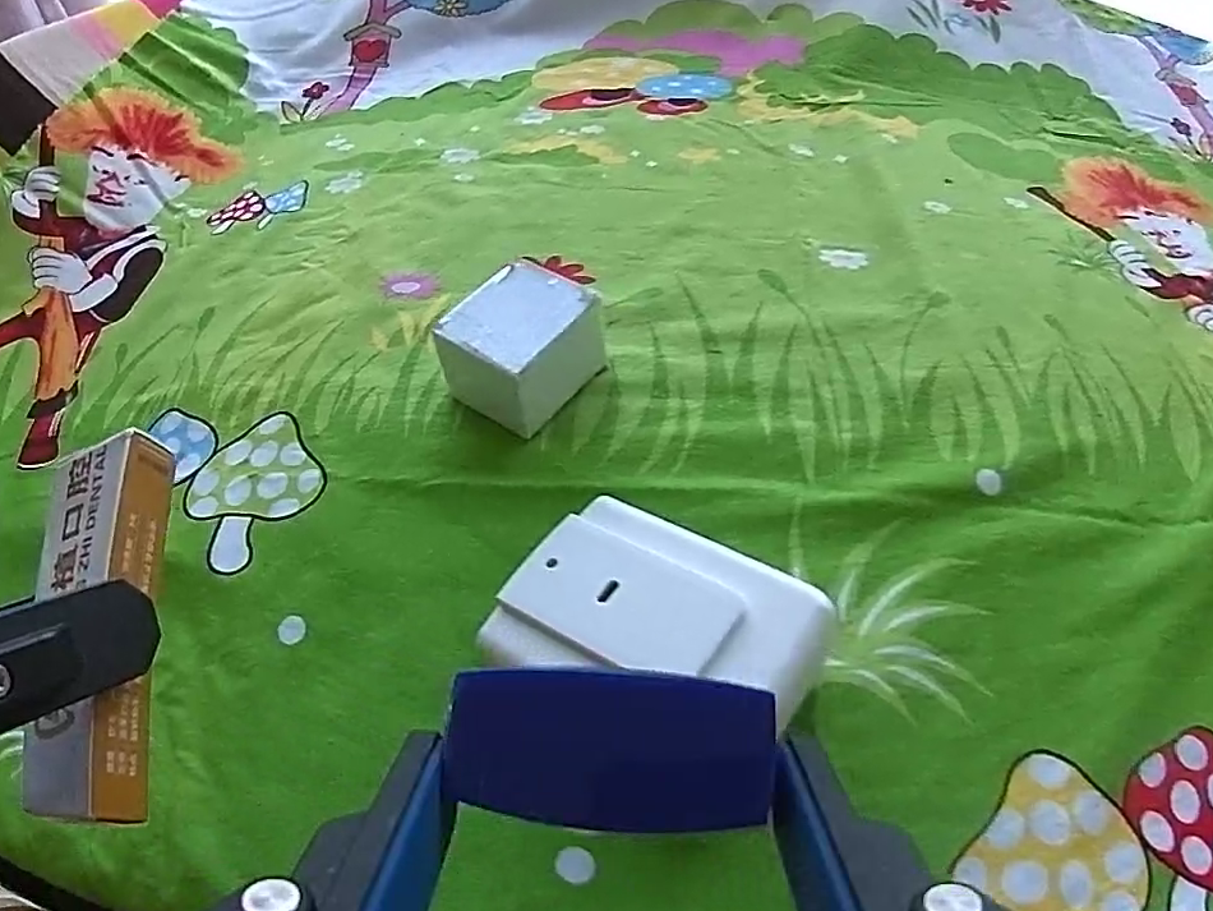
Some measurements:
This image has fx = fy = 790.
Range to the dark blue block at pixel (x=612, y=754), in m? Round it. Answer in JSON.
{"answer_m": 0.11}

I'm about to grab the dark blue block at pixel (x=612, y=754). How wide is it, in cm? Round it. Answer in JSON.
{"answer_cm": 2}

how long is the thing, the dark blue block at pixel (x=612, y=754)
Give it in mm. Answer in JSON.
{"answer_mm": 48}

